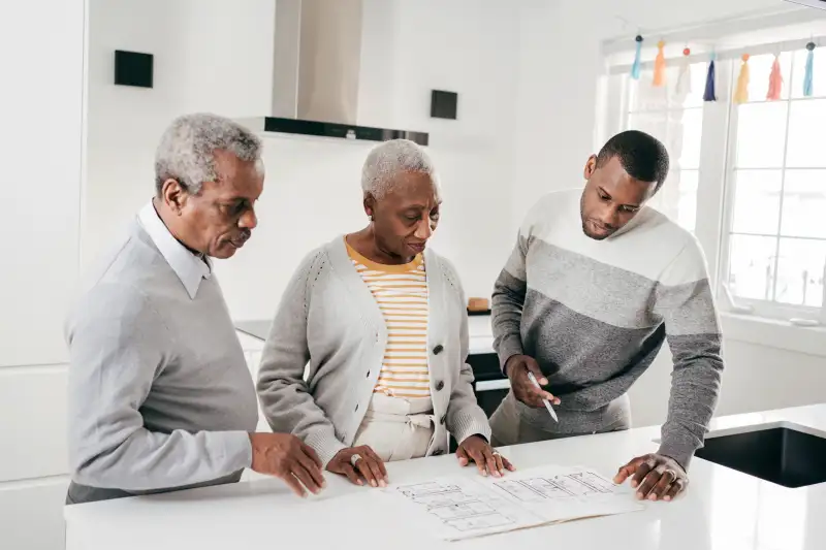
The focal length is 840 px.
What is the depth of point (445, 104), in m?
4.05
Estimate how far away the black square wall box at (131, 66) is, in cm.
318.9
